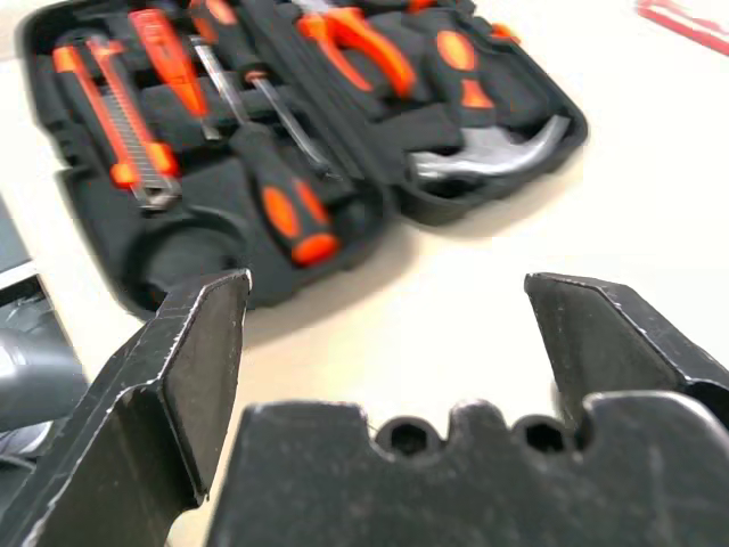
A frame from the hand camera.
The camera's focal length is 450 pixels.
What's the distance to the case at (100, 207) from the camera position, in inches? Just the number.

8.6

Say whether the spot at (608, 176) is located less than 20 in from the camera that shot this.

yes

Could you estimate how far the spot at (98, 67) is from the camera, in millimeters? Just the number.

270

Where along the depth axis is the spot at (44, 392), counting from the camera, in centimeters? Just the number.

43.1

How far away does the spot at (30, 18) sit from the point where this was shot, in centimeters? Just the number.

27.3

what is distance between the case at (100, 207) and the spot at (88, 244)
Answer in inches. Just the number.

1.0

